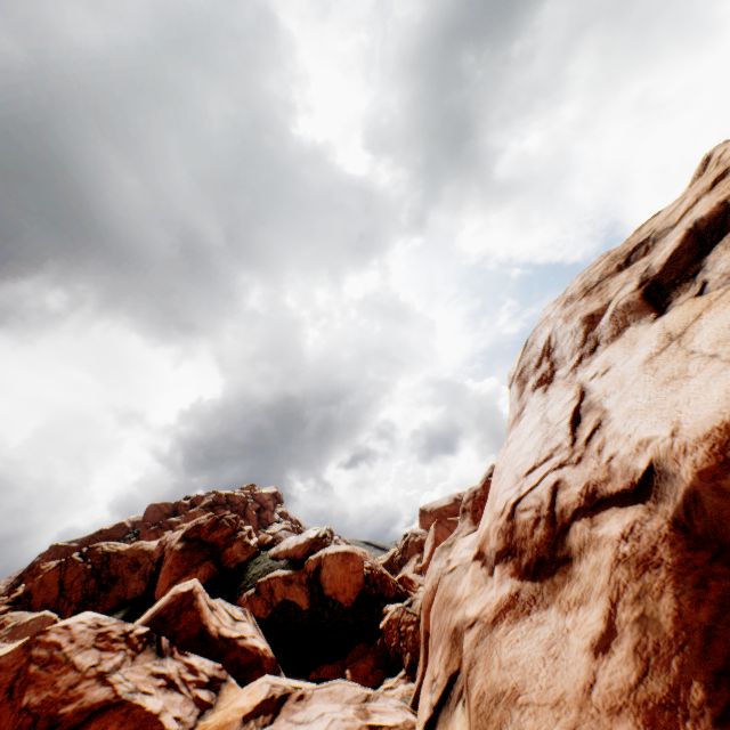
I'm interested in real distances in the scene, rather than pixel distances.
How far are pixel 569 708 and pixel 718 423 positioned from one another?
3.77 meters

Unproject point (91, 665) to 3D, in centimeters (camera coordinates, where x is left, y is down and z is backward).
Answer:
(909, 1000, -1214)

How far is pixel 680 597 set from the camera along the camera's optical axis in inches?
155

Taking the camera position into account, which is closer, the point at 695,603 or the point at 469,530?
the point at 695,603

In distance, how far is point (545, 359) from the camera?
12.1m

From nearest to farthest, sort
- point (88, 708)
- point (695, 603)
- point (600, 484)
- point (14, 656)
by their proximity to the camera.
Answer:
point (695, 603) → point (600, 484) → point (88, 708) → point (14, 656)

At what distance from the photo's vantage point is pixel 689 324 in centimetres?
642

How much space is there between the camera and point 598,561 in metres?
5.14

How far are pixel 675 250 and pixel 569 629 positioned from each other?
8481 millimetres

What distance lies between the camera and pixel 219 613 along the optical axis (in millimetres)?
19188

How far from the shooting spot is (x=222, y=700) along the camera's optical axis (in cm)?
1322

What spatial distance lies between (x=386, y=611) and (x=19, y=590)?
62.9m

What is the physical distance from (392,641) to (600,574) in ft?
105

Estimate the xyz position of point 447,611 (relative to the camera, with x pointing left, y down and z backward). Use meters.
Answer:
(-2.01, 5.99, -8.86)

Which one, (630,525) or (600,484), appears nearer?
(630,525)

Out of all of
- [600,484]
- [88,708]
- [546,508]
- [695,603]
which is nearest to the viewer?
[695,603]

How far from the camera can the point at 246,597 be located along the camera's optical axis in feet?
128

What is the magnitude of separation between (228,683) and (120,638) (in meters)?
4.41

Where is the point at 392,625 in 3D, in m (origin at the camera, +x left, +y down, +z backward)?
(-2.37, 22.08, -30.92)

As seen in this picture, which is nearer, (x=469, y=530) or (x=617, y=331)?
(x=617, y=331)

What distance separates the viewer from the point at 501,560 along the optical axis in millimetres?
7316

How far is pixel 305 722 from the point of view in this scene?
907 centimetres

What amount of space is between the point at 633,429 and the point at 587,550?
1.99 meters
